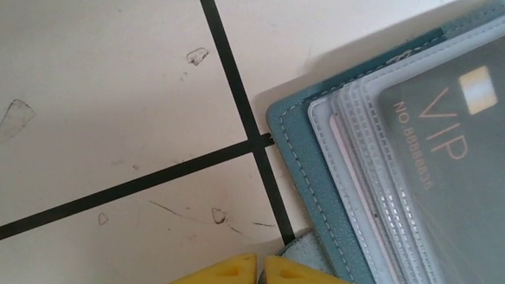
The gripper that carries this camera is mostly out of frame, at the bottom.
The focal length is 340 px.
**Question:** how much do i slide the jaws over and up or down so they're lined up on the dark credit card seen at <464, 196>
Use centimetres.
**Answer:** 6.1 cm to the right, 1.4 cm up

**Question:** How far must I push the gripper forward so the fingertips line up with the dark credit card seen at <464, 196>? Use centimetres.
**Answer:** about 1.6 cm

